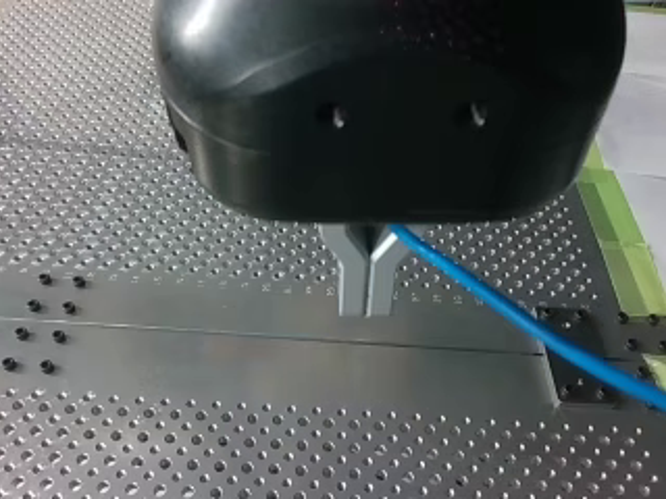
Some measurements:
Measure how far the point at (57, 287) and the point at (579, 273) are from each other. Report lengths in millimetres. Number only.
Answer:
493
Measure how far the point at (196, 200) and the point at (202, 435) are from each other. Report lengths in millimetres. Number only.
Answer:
265
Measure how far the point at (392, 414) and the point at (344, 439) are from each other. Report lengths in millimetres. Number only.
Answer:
46
